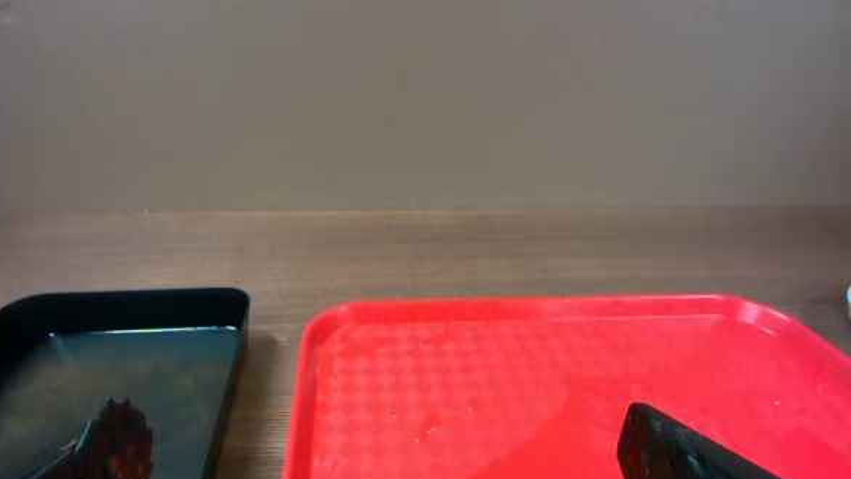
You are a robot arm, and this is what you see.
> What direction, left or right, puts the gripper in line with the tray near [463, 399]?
Right.
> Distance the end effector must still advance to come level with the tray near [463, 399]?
0.18 m.
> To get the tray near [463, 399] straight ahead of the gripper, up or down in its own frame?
Down.
